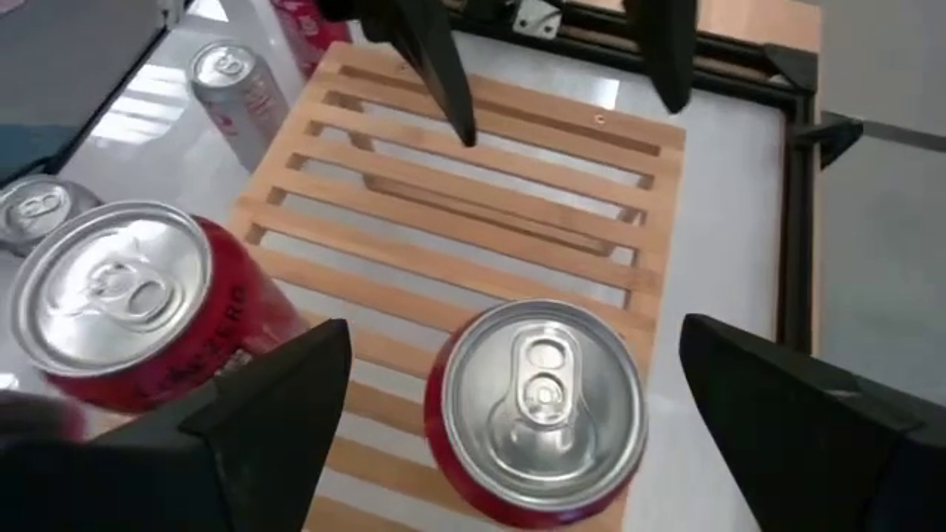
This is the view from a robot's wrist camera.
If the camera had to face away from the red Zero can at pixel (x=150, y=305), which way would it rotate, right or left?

right

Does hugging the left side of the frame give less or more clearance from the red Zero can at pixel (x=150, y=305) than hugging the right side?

less

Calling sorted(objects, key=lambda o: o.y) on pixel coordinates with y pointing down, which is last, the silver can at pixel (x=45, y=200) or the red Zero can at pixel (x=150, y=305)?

the red Zero can

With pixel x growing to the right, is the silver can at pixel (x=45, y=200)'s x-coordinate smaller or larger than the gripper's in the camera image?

smaller

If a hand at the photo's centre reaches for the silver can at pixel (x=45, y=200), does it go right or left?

left

